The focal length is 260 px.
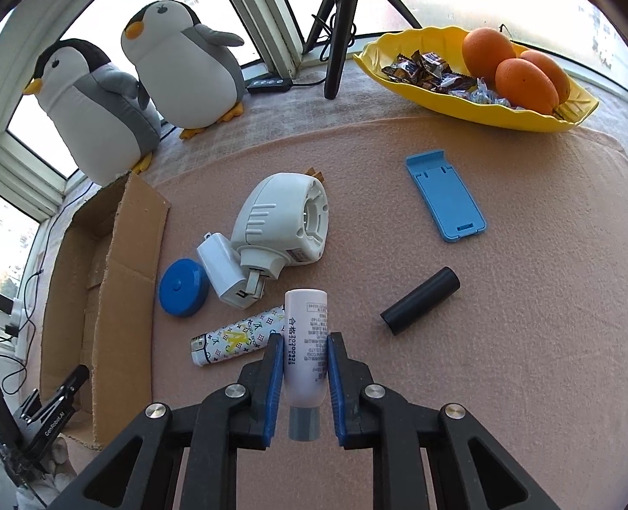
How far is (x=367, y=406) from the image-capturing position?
71 mm

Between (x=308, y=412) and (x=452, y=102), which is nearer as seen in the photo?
(x=308, y=412)

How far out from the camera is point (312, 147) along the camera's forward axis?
0.238m

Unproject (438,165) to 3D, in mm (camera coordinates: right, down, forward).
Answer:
(102, -74, 190)

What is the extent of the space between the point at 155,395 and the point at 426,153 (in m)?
0.307

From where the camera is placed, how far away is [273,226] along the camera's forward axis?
0.147 meters

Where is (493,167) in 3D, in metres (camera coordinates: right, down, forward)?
(0.154, -0.078, 0.179)

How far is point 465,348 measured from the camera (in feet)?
0.443

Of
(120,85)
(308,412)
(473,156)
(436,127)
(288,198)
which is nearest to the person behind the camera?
(308,412)

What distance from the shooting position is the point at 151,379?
180 millimetres

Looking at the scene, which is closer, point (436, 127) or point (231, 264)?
point (231, 264)

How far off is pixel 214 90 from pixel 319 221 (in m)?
0.242

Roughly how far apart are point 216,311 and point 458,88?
322mm

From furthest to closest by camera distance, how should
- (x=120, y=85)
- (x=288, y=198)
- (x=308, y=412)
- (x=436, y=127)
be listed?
(x=120, y=85) > (x=436, y=127) > (x=288, y=198) > (x=308, y=412)

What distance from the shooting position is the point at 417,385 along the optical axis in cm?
13.5

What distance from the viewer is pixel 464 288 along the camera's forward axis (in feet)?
0.494

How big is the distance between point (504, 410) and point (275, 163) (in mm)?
272

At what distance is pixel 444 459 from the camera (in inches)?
1.91

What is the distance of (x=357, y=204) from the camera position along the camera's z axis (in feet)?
0.647

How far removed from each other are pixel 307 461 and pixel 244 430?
107 mm

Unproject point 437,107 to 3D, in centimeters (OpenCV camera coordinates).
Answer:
(10.6, -12.8, 18.2)

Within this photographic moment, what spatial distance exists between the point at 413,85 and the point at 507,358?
0.250 meters

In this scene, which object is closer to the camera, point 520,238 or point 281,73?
point 520,238
